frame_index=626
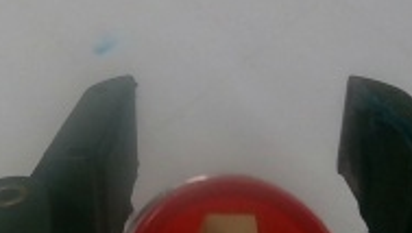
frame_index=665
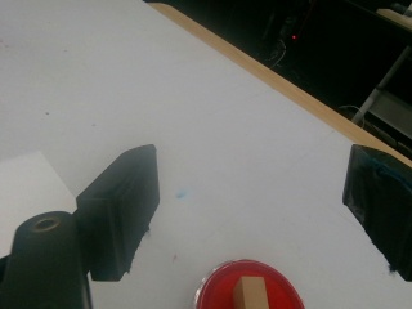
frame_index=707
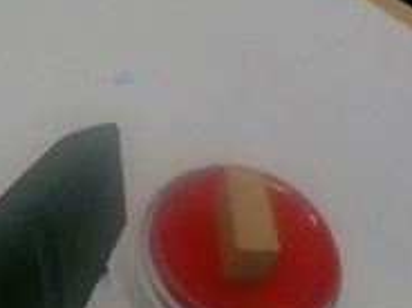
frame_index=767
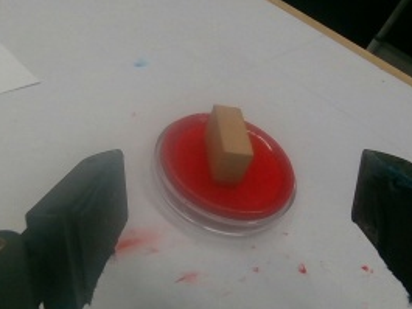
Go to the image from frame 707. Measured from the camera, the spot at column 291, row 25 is 34.7 cm away.
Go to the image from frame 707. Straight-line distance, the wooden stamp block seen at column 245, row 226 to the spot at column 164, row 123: 9.4 cm.
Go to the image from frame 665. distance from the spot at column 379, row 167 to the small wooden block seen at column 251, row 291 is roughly 11.7 cm
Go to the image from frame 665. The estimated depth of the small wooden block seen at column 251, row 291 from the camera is 16.4 cm.
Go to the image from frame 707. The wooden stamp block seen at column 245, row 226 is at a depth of 16.1 cm.
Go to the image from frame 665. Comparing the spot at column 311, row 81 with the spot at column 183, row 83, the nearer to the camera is the spot at column 183, row 83.
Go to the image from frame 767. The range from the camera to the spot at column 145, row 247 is 14.9 cm.
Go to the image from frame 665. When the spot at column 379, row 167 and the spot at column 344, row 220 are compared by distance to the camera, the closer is the spot at column 379, row 167.
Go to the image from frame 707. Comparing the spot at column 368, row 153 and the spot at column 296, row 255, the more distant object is the spot at column 368, row 153.
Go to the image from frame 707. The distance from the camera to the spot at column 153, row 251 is 17.5 cm.
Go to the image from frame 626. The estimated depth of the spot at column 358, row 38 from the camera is 23.9 cm.
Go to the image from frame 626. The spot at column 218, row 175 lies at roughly 17.0 cm from the camera.
